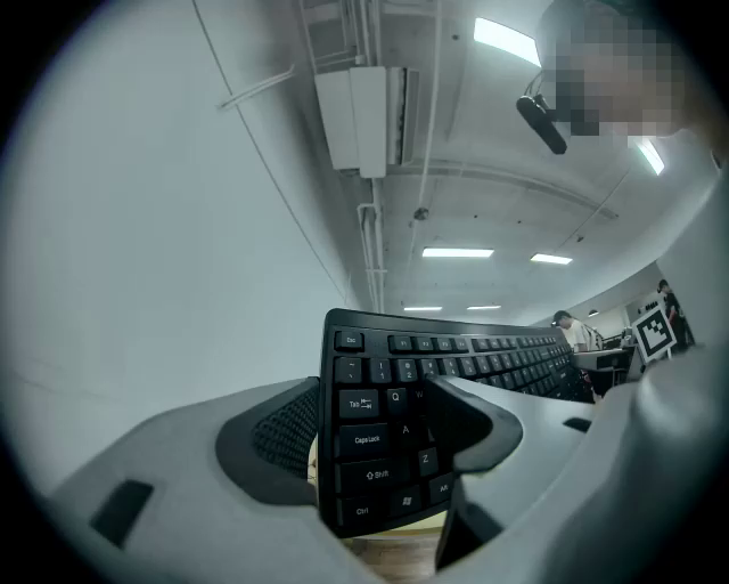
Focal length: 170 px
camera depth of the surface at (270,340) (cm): 91.2
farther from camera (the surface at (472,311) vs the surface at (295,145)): surface at (472,311)
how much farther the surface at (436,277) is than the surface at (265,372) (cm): 399.9
